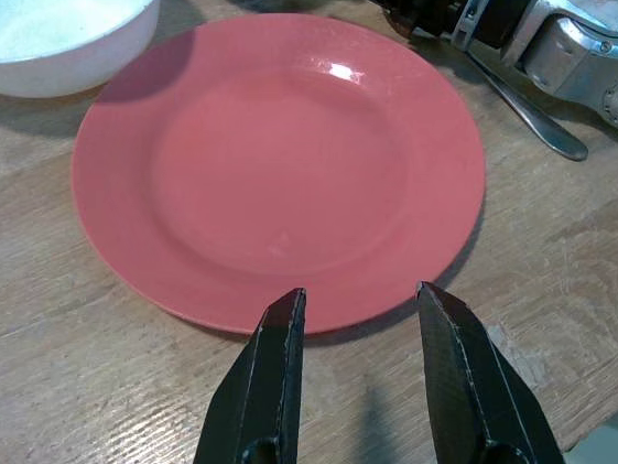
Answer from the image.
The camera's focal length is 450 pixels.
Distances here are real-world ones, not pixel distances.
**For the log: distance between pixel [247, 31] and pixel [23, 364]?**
8.5 in

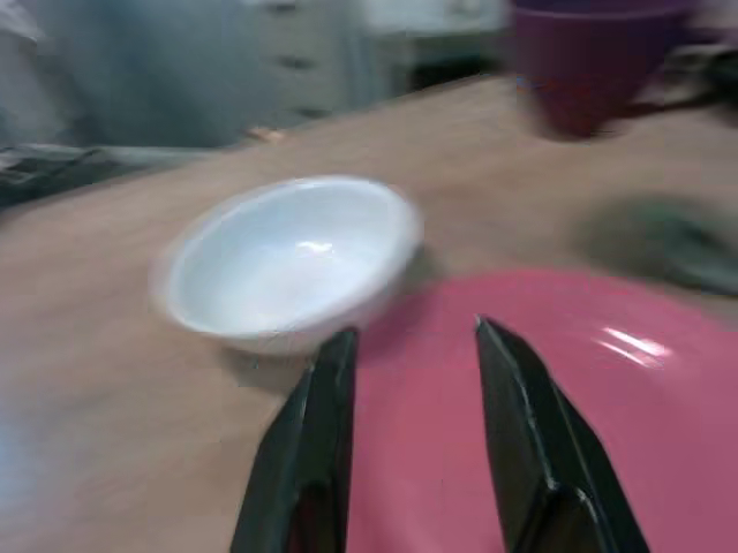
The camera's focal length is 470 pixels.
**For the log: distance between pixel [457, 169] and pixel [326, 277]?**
6.8 in

